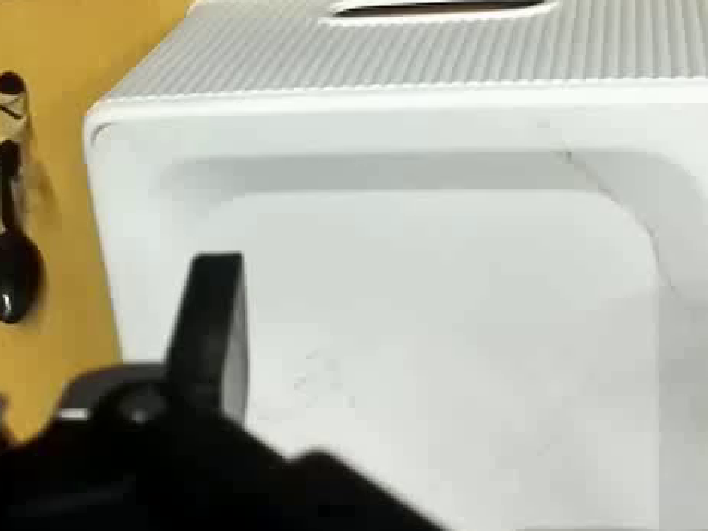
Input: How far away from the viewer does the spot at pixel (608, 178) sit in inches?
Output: The spot at pixel (608, 178) sits about 16.3 inches away.
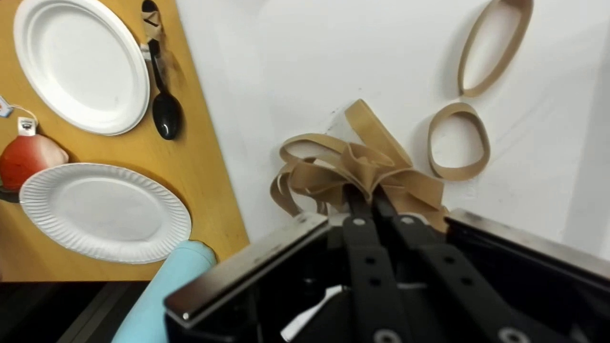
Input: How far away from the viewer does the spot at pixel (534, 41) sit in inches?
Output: The spot at pixel (534, 41) sits about 7.3 inches away.
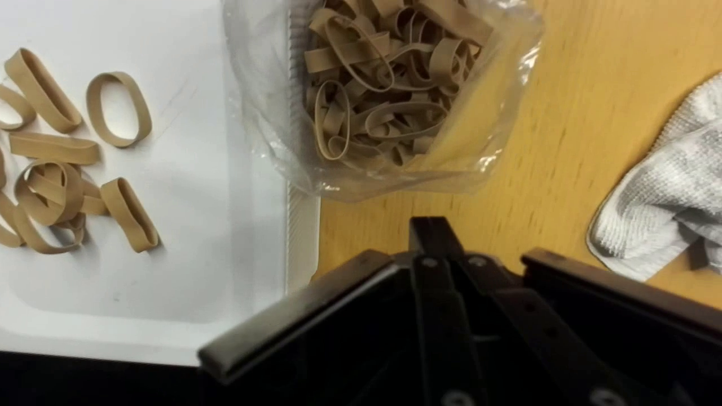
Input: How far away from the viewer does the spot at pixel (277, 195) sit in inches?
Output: The spot at pixel (277, 195) sits about 11.6 inches away.
